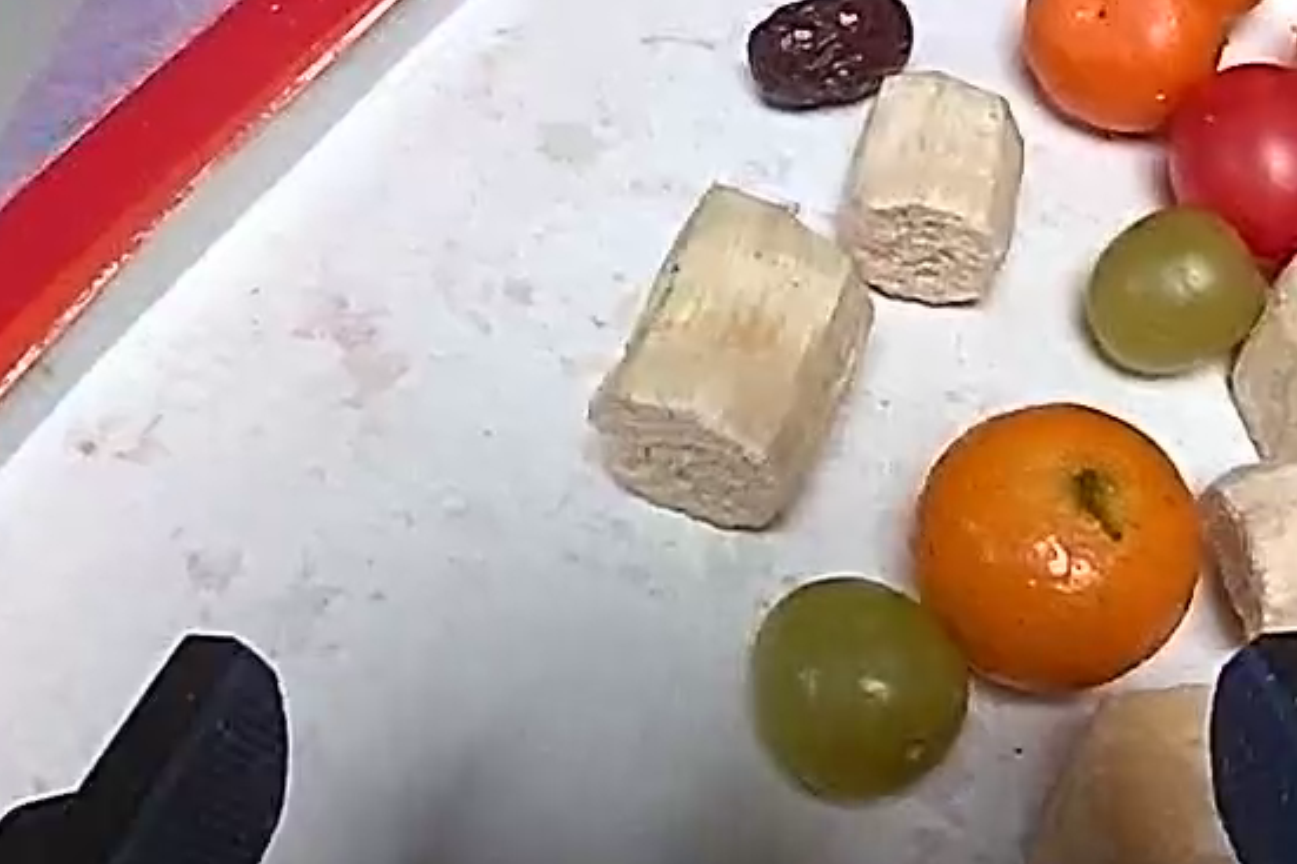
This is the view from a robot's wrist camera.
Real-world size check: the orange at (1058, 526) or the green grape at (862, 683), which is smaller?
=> the green grape
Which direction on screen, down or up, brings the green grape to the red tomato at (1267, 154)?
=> up
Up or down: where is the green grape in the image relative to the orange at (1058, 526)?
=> down
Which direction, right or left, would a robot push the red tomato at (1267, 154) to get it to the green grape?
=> left
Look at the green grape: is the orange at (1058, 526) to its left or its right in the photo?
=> right
